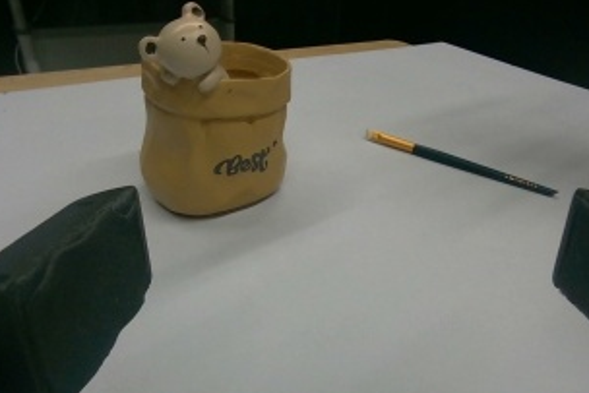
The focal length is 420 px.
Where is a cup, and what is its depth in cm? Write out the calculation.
Pixel: (214, 134)
Edges: (214, 27), (217, 213)
Apparent size = √((217 − 214)² + (213 − 27)²) = 186 px
Physical size ≈ 9.5 cm
Distance = focal length × physical size ÷ apparent size = 420 × 9.5 ÷ 186 = 21.5 cm
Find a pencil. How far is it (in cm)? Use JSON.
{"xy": [462, 161], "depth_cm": 32.6}
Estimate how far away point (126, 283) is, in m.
0.077
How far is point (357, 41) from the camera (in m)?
1.513
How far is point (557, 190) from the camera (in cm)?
30.8
